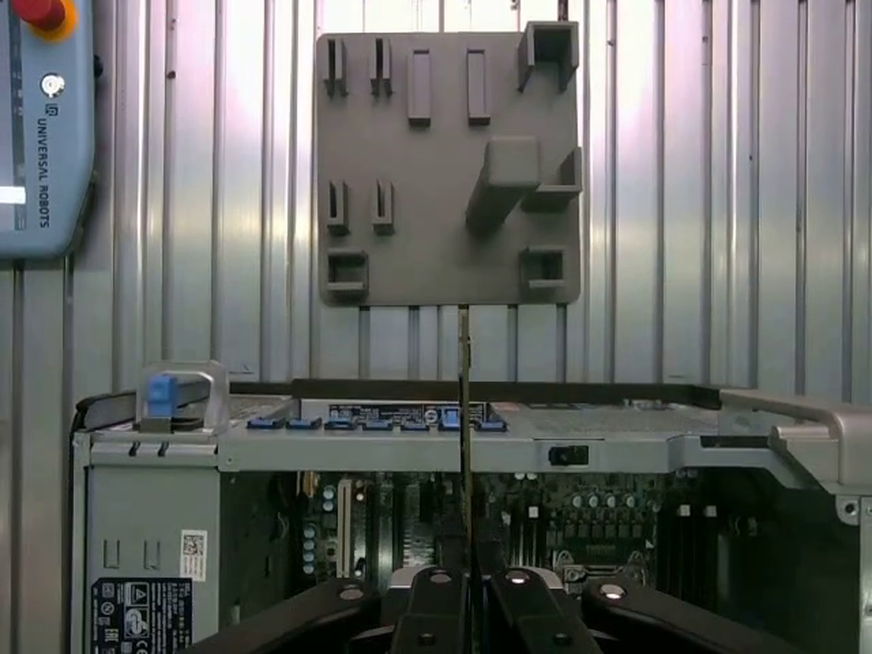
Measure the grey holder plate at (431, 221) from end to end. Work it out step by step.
Actual span ~ 21.5 cm
Opposite edges: (447, 34), (450, 303)
Span in the image = sqrt((450 - 447)**2 + (303 - 34)**2) = 269 px
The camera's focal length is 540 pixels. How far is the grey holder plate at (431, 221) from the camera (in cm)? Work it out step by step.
Distance from the camera = focal length * actual span / span in the image = 540 * 21.5 / 269 = 43.2 cm
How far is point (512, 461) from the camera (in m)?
0.26
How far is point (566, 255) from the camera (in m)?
0.39
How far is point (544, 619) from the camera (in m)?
0.10
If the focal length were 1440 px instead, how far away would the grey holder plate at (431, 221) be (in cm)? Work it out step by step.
Distance from the camera = focal length * actual span / span in the image = 1440 * 21.5 / 269 = 115.1 cm
